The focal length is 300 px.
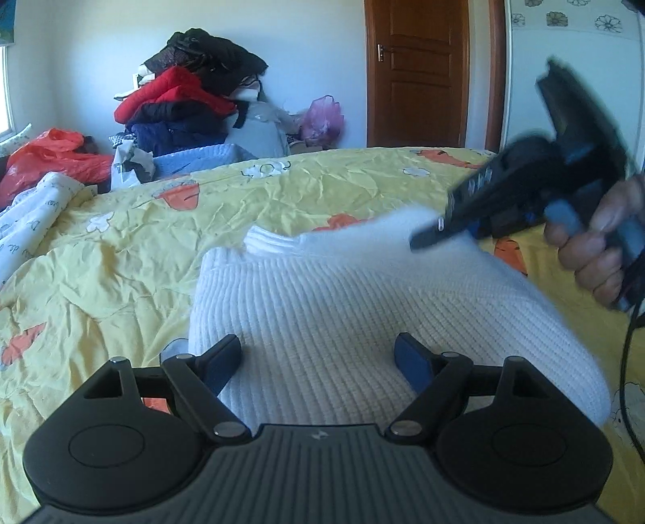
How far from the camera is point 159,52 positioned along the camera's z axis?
1.335 metres

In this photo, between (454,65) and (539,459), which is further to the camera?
(454,65)

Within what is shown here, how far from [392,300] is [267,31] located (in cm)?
236.6

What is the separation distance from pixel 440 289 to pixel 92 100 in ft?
9.393

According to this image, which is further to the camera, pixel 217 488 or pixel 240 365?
pixel 240 365

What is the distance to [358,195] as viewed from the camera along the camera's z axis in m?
0.462

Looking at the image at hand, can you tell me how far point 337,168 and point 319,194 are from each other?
12.1cm

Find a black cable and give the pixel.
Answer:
[625, 363]

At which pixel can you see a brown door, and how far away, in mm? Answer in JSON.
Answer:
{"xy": [417, 73], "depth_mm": 1956}

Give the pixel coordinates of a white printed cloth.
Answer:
(28, 218)

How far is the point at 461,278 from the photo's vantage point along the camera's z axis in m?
0.191

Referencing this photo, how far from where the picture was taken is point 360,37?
178.7cm

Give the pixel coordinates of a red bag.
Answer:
(48, 153)

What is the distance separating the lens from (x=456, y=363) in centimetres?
9.2

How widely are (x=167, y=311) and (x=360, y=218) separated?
27.1cm

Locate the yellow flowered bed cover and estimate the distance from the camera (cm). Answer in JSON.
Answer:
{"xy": [141, 242], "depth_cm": 37.5}

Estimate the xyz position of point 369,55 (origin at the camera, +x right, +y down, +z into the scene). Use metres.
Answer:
(0.388, -1.628, 1.865)

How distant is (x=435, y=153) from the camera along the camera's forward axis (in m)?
0.674

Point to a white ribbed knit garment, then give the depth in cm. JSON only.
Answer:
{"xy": [343, 298], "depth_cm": 17.7}

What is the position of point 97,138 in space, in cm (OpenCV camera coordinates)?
(-189.0, -112.1, 188.7)

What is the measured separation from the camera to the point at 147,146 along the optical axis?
1294 mm

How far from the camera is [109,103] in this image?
1.748 m

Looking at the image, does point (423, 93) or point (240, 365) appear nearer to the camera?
point (240, 365)
